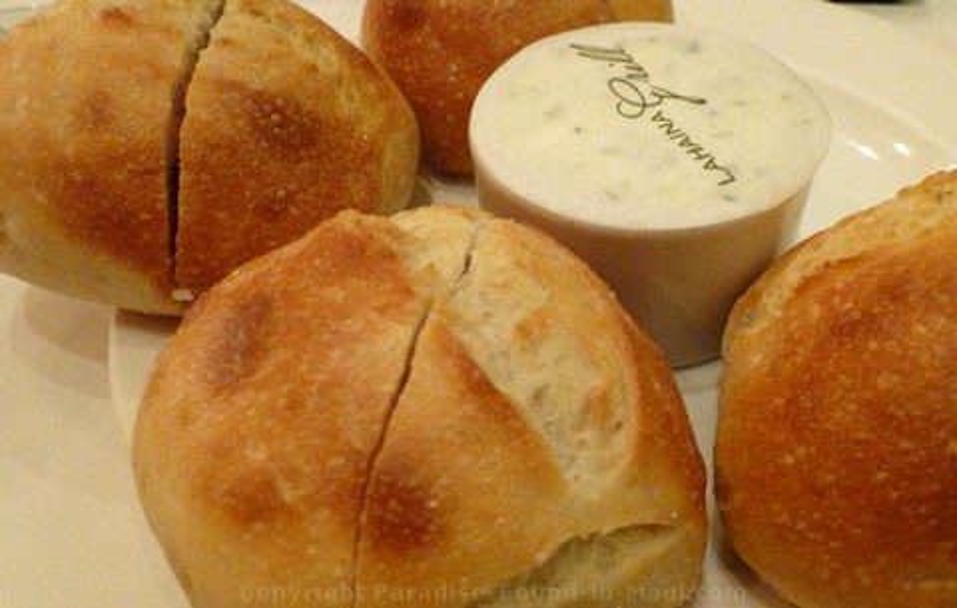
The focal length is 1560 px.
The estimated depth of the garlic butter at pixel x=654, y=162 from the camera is 24 centimetres.
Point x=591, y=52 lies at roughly 26 centimetres from the camera.
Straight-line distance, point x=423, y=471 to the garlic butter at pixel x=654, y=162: 8 centimetres.
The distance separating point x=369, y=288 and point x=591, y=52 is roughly 8 centimetres.
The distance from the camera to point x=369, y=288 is 19 centimetres.
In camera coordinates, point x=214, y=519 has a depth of 19 centimetres.
